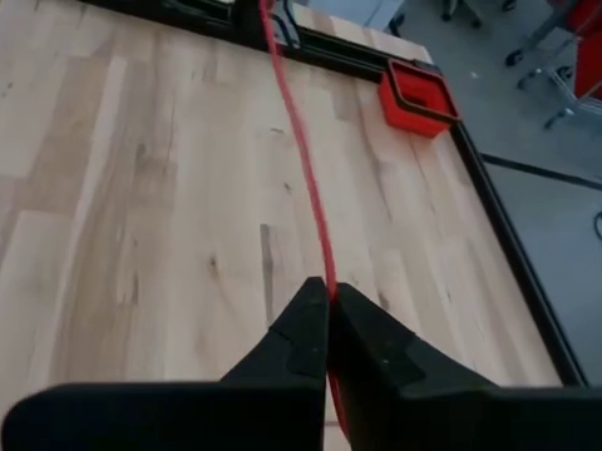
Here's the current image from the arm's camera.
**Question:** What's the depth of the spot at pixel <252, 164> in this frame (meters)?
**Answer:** The camera is 0.485 m from the spot at pixel <252, 164>.

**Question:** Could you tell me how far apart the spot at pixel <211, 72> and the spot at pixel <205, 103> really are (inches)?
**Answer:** About 2.7 in, straight-line.

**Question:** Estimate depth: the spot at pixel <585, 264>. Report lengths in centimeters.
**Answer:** The spot at pixel <585, 264> sits about 204.2 cm away.

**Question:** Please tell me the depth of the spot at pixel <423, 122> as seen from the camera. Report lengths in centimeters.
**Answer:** Depth: 63.6 cm.

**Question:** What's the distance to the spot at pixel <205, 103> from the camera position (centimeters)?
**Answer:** It's roughly 51.3 cm from the lens.

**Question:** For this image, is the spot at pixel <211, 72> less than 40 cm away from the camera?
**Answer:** No.

